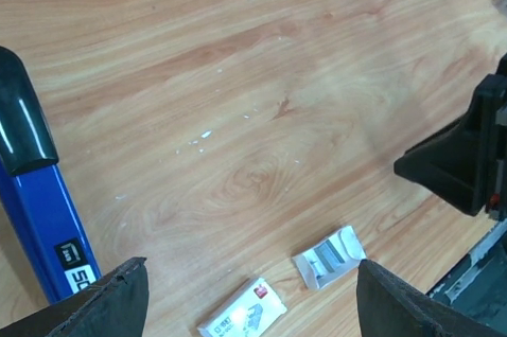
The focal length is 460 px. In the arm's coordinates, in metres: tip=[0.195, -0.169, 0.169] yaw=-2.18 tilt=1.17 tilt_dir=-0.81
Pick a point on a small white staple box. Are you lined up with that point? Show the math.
Small white staple box: pixel (251, 309)
Where the gripper would land if lowered straight down: (138, 293)
Error right in the image ~ 0.072 m
Error up in the image ~ -0.009 m
Image right, in the arm's axes = (cos(yaw), sin(yaw)) = (cos(-2.18), sin(-2.18)) = (-0.572, -0.820)
Image up, in the arm's axes = (-sin(yaw), cos(yaw)) = (0.820, -0.572)
Move = error right * image right + error up * image up = 0.072 * (-0.572, -0.820) + (-0.009) * (0.820, -0.572) = (-0.049, -0.054) m
New position = tip + move = (0.195, -0.169) + (-0.049, -0.054) = (0.146, -0.223) m
Distance to move = sqrt((-0.049)**2 + (-0.054)**2) = 0.073 m
Lined up (within 0.02 m)? 0.073 >= 0.02, so no
